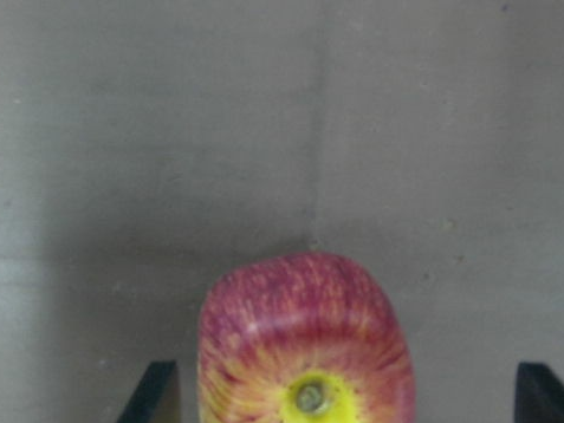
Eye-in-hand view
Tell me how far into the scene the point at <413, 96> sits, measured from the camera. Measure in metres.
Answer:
Around 0.184m.
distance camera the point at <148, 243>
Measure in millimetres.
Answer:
Around 195mm.
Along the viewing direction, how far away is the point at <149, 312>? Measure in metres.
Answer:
Around 0.200m.
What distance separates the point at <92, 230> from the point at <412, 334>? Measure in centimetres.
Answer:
Around 12.0cm.
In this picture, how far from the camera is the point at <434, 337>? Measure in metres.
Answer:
Around 0.201m.
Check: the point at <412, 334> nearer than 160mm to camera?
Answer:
No.
